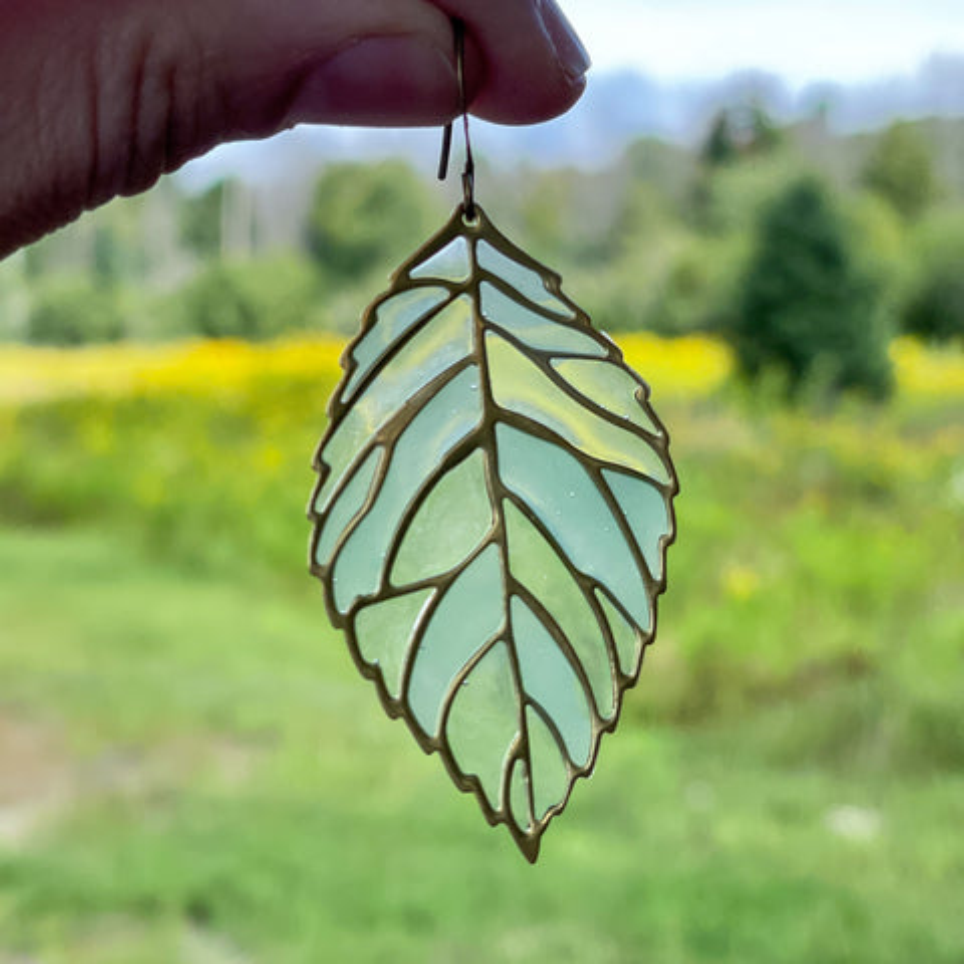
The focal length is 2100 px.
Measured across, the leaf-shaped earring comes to 1.2 inches.
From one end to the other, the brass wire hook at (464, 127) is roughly 0.7 inches.
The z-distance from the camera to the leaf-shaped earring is 7.1 inches.
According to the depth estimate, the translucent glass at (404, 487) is 7.1 inches from the camera.
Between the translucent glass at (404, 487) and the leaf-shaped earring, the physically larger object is the leaf-shaped earring.
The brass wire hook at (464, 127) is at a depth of 7.3 inches.
